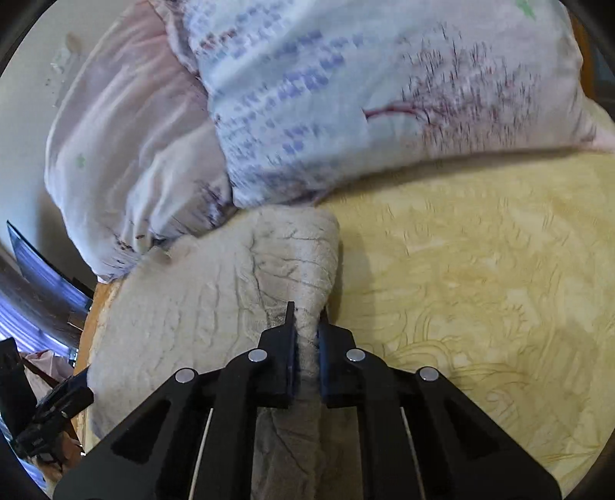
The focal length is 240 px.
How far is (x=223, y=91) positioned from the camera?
16.0cm

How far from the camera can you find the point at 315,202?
0.204m

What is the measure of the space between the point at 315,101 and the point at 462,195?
122mm

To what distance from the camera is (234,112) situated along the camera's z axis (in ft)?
0.553

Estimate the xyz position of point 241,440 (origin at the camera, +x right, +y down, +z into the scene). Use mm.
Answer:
(-16, 48, 44)

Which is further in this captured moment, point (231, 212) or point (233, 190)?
point (231, 212)

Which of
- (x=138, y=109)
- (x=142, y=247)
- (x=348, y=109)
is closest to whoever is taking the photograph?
(x=348, y=109)

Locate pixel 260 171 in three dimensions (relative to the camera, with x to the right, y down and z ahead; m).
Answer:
(-0.039, -0.066, 0.188)

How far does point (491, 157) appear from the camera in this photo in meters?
0.139

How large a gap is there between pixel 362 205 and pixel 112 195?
328 millimetres

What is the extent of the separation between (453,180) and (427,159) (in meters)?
0.026

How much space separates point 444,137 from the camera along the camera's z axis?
0.430 ft

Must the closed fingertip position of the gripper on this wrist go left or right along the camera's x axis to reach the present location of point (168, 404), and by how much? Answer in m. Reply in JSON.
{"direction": "left", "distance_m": 0.046}

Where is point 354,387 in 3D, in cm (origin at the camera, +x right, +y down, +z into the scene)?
(1.6, 4.7, 7.0)

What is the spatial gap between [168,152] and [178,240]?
108 mm

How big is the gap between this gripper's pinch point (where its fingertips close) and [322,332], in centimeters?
3.2

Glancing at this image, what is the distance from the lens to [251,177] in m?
0.197

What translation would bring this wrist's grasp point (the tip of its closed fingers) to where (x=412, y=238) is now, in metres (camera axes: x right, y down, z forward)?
(0.067, -0.044, 0.013)

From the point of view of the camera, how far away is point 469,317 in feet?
0.319

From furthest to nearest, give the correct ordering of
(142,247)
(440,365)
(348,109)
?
(142,247), (348,109), (440,365)

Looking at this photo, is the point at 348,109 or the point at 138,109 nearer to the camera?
the point at 348,109

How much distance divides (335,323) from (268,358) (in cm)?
6.4

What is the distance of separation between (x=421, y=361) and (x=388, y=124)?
144 millimetres

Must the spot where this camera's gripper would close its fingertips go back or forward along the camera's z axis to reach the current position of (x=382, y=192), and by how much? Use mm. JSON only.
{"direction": "forward", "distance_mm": 48}

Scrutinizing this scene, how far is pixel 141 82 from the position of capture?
6.48 inches

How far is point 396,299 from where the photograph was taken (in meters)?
0.125

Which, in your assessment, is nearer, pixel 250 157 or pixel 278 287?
pixel 278 287
